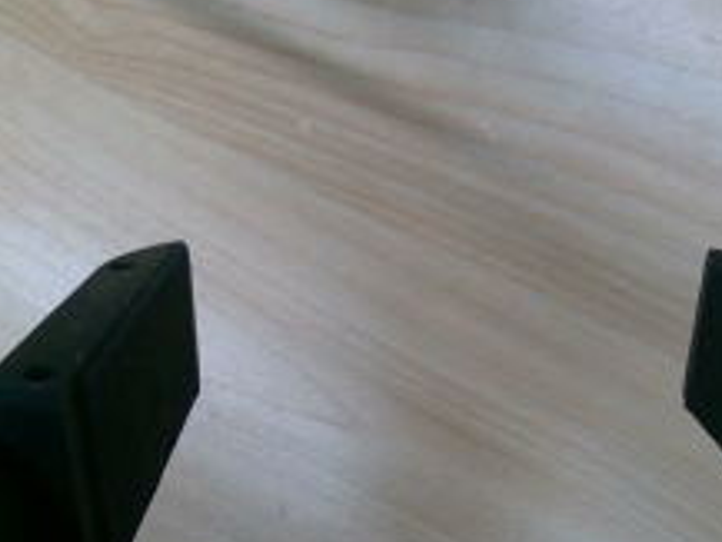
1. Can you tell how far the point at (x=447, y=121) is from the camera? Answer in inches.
7.1 in
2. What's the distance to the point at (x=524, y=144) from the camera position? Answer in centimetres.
17.8 cm
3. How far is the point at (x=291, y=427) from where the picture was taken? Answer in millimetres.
187 mm
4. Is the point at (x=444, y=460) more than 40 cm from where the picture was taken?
No
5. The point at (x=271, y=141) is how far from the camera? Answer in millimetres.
184 mm
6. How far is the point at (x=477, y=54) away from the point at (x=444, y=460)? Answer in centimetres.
10.2 cm
